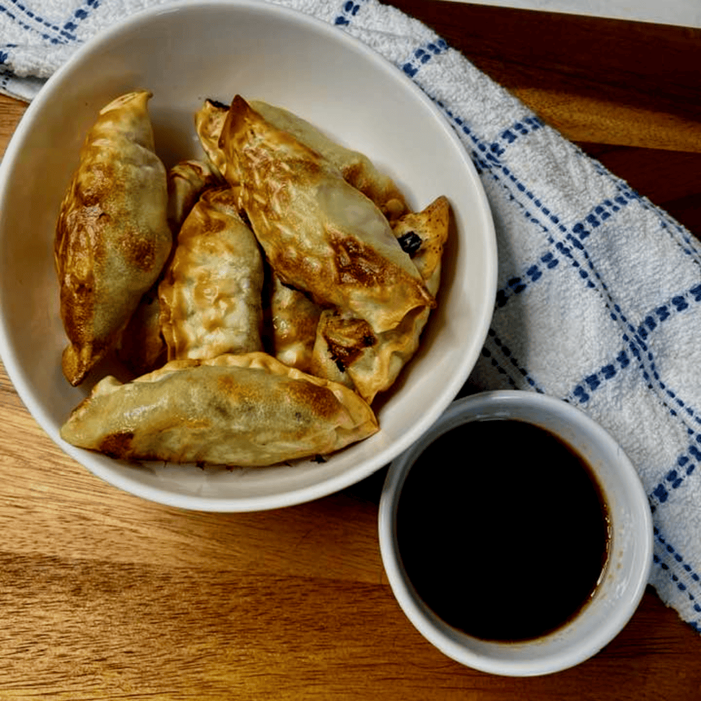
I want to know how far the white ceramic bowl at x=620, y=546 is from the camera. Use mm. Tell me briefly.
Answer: The white ceramic bowl at x=620, y=546 is at a depth of 390 mm.
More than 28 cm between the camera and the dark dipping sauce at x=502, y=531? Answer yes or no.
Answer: Yes.
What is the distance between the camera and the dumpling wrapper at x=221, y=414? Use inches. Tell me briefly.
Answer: The estimated depth of the dumpling wrapper at x=221, y=414 from the camera is 13.8 in.
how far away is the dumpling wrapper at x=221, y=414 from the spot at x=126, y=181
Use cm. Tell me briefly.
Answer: As the crow flies, the spot at x=126, y=181 to the dumpling wrapper at x=221, y=414 is 6.8 cm.
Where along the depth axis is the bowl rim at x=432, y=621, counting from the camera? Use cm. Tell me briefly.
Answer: From the lens, the bowl rim at x=432, y=621 is about 37.9 cm away.
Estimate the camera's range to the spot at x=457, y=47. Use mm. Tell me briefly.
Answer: The distance between the lens and the spot at x=457, y=47 is 420 mm.
